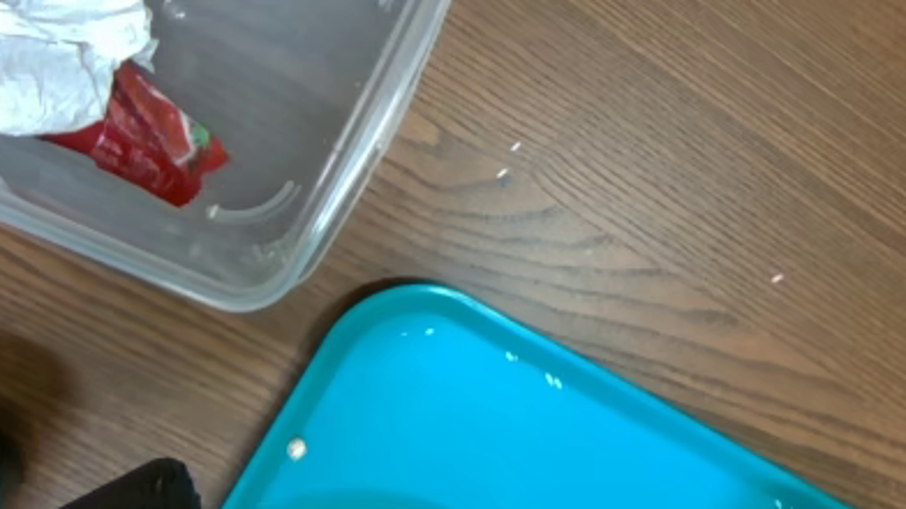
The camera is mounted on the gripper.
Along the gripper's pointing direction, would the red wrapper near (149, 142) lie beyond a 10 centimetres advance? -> Yes
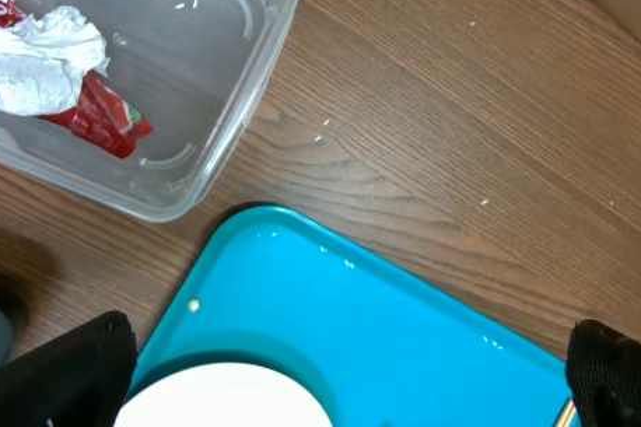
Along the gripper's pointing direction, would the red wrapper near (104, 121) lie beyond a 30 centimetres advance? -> No
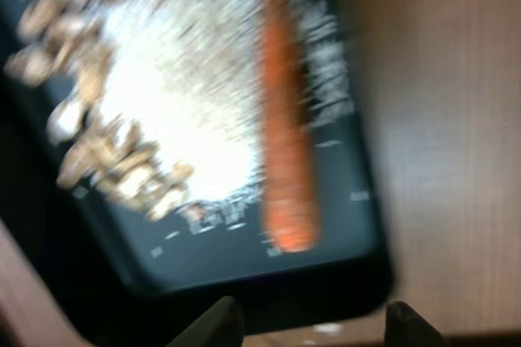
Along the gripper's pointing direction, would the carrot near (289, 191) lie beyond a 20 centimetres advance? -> No
